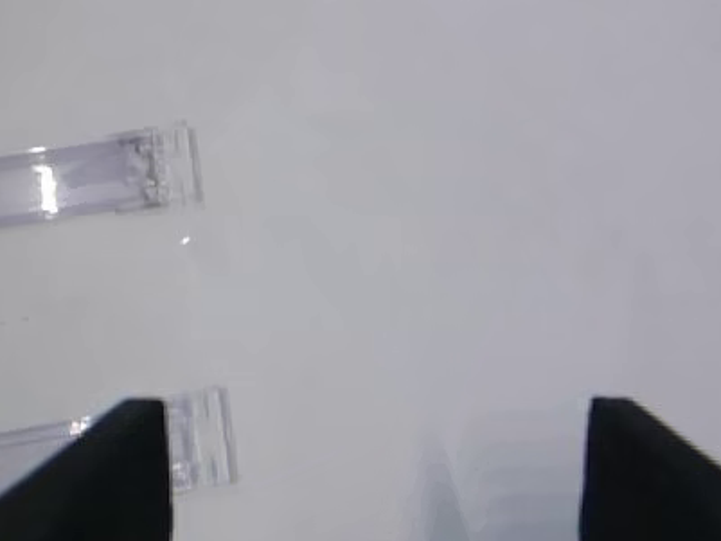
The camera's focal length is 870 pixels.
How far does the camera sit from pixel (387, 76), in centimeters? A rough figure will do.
about 42 centimeters
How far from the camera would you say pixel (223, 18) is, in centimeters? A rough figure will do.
about 43 centimeters
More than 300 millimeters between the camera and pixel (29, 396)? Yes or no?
yes
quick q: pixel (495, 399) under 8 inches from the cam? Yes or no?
no
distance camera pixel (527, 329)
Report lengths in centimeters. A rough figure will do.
about 37 centimeters
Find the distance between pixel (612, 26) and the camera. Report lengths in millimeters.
about 428 millimeters
